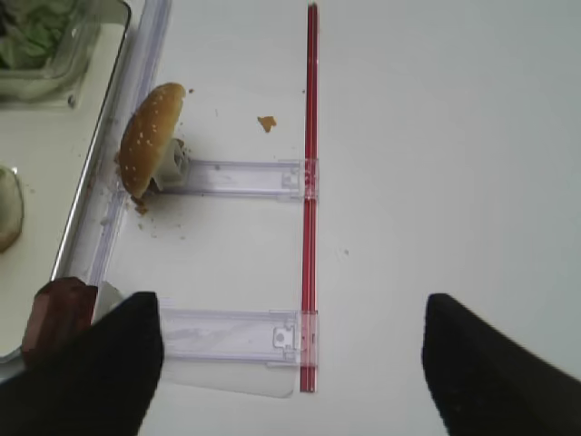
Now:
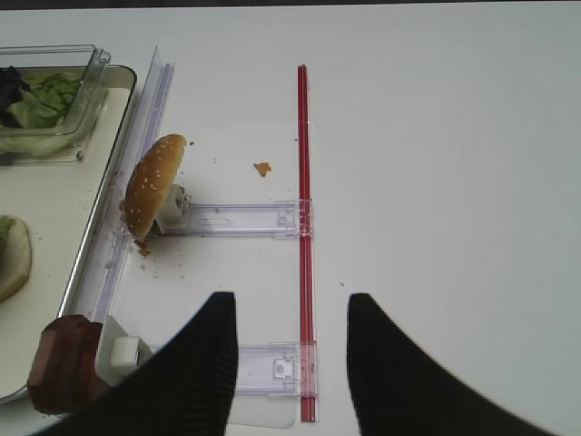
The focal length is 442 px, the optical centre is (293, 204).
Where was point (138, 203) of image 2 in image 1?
[133, 160]
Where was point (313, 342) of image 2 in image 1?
[315, 312]
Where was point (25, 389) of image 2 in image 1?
[20, 351]
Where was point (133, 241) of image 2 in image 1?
[130, 197]
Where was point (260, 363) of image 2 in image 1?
[259, 331]
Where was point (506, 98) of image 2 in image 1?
[534, 53]
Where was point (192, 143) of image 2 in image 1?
[191, 91]
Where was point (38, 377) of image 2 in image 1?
[32, 343]
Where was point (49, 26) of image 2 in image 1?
out of view
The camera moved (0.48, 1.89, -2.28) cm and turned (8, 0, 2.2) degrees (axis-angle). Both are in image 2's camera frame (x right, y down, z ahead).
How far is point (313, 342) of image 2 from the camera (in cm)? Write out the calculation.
Same point in image 1: (315, 312)
Lens distortion: small
Without the rotation = (315, 312) rotated by (-8, 0, -2.2) degrees = (322, 379)
Parallax in y = 379 - 342 = 37 px
Pixels from centre = 379 - 204 = 175 px
Depth = (focal length * move down - pixels from centre * move ahead) / parallax = (442 * 1.89 - 175 * (-2.28)) / 37 = (835.38 - (-399)) / 37 = 1234.38 / 37 = 33.4 cm
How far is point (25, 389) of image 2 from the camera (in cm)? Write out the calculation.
Same point in image 1: (20, 351)
Lens distortion: small
Without the rotation = (20, 351) rotated by (-8, 0, -2.2) degrees = (11, 435)
Parallax in y = 435 - 389 = 46 px
Pixels from centre = 435 - 204 = 231 px
Depth = (focal length * move down - pixels from centre * move ahead) / parallax = (442 * 1.89 - 231 * (-2.28)) / 46 = (835.38 - (-526.68)) / 46 = 1362.06 / 46 = 29.6 cm
